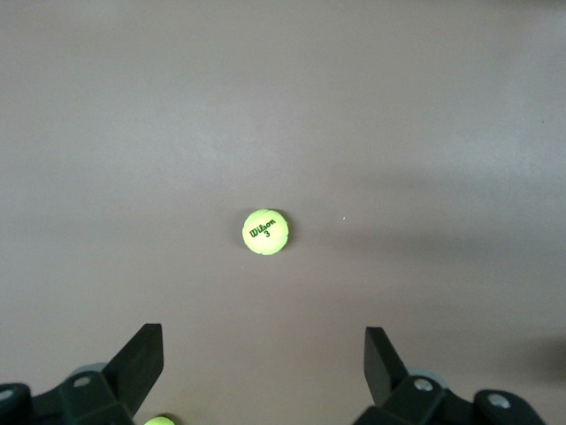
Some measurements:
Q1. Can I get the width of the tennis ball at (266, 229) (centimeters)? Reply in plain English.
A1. The estimated width of the tennis ball at (266, 229) is 6.6 cm.

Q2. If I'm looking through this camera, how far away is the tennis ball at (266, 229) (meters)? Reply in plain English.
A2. Relative to the camera, the tennis ball at (266, 229) sits at a depth of 0.493 m.

